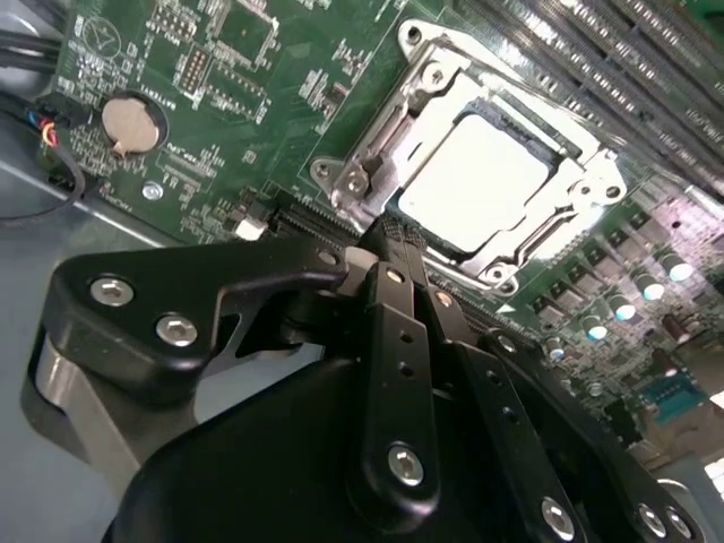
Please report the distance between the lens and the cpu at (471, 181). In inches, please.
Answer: ~6.3 in
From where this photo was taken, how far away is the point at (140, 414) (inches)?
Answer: ~2.6 in
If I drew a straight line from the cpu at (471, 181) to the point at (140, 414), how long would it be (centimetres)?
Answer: ~13.1 cm
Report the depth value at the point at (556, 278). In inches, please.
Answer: ~7.6 in
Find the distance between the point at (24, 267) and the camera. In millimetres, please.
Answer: ~147 mm
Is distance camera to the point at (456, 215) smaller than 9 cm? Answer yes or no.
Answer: no
